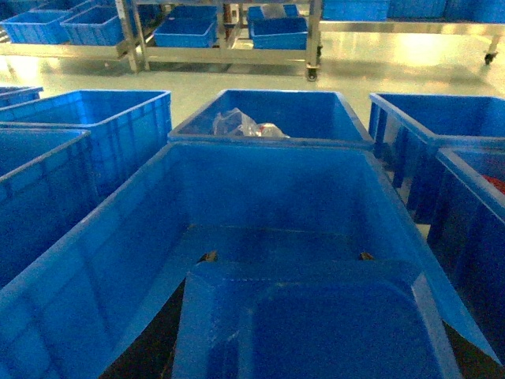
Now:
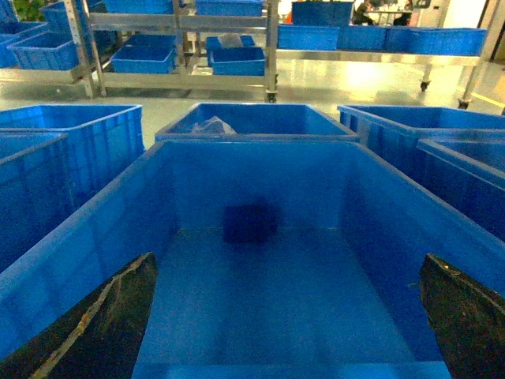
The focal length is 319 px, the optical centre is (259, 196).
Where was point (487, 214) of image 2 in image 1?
[493, 244]
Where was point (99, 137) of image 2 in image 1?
[125, 129]
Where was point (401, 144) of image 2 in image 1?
[421, 150]
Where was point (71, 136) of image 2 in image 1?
[95, 132]
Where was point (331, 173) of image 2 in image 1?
[340, 180]
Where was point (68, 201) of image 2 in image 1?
[92, 193]
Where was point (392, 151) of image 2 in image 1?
[414, 154]
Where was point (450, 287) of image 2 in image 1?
on the gripper
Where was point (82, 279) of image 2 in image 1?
[70, 295]
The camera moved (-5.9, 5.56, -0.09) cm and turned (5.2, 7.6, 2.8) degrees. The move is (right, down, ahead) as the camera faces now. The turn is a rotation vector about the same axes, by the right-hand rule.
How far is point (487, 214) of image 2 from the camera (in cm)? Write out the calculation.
In image 1: (493, 244)
Lens distortion: small
Without the rotation = (493, 244) rotated by (-5.2, -7.6, -2.8) degrees = (439, 259)
Parallax in x = 439 - 487 = -48 px
Pixels from centre = 439 - 259 = 180 px
Depth = (focal length · move right - pixels from centre · move ahead) / parallax = (319 · (-5.9) - 180 · (-0.09)) / (-48) = (-1882.1 - (-16.2)) / (-48) = -1865.9 / (-48) = 38.9 cm
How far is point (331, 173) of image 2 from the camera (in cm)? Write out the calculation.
In image 1: (340, 180)
Lens distortion: small
Without the rotation = (340, 180) rotated by (-5.2, -7.6, -2.8) degrees = (296, 206)
Parallax in x = 296 - 331 = -35 px
Pixels from centre = 296 - 259 = 37 px
Depth = (focal length · move right - pixels from centre · move ahead) / parallax = (319 · (-5.9) - 37 · (-0.09)) / (-35) = (-1882.1 - (-3.33)) / (-35) = -1878.77 / (-35) = 53.7 cm
